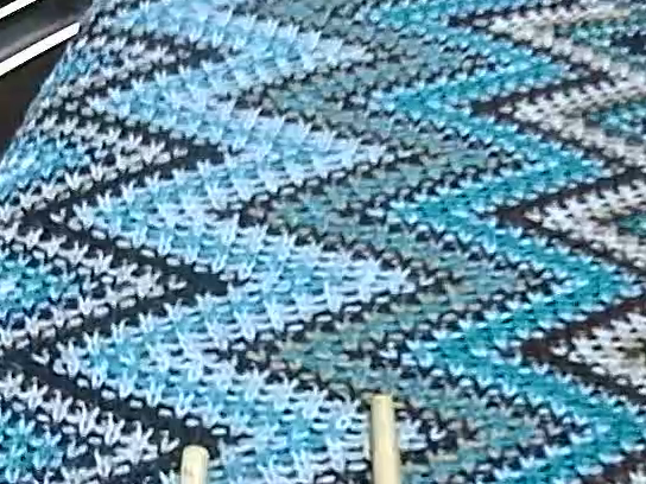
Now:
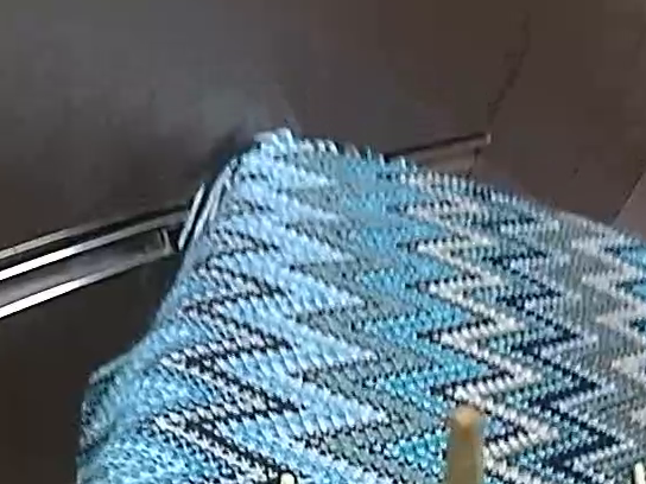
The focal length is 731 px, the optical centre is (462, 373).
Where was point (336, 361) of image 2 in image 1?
[311, 173]
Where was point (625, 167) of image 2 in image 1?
out of view
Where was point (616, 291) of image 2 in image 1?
out of view
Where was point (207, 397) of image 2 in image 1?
[49, 290]
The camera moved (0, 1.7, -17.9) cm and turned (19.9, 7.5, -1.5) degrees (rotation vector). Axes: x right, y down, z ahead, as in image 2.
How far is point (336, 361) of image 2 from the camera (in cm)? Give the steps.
Match in image 1: (311, 173)
Lens distortion: too large to triangulate
Estimated depth ≈ 35.9 cm
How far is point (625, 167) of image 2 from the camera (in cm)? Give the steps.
Match in image 1: out of view, so can't triangulate
Estimated depth ≈ 113.9 cm
